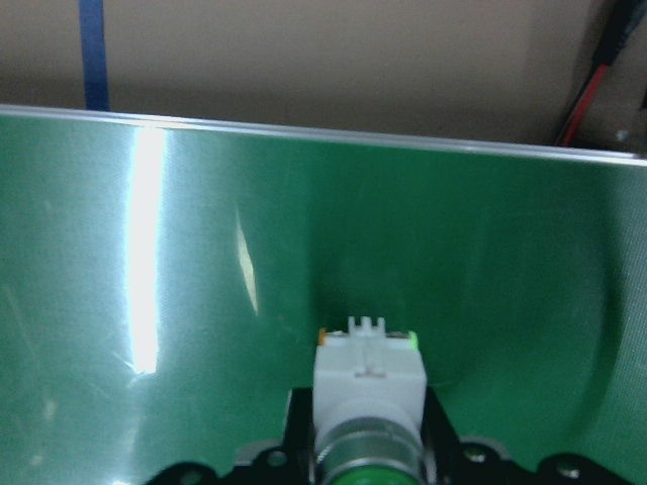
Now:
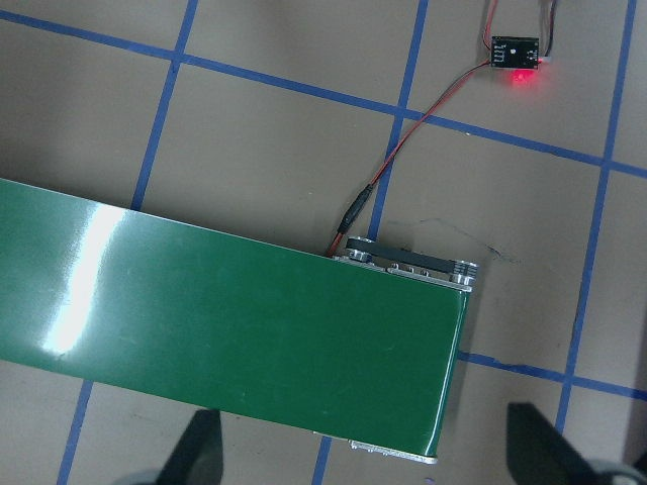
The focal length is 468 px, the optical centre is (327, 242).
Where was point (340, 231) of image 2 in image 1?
[600, 62]
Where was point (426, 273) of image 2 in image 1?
out of view
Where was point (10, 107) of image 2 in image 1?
out of view
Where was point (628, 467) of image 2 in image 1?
out of view
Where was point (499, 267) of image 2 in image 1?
out of view
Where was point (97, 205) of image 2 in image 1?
out of view
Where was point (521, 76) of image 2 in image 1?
out of view
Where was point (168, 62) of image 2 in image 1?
out of view
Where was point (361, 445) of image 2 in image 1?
out of view
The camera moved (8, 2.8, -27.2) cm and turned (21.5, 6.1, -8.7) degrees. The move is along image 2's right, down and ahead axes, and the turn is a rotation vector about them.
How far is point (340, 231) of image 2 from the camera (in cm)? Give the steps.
Match in image 1: (600, 62)
Lens distortion: small
Without the rotation = (600, 62) rotated by (-21.5, -6.1, 8.7) degrees = (534, 284)
Shift in x = 534 - 340 = 194 px
Pixels from centre = 534 - 327 = 207 px
Depth = (focal length * move right - pixels from centre * move ahead) / shift = (468 * 8 - 207 * (-27.2)) / 194 = (3744 - (-5630.4)) / 194 = 9374.4 / 194 = 48.3 cm
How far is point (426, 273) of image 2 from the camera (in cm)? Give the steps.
Match in image 1: out of view, so can't triangulate
Depth: about 43.0 cm
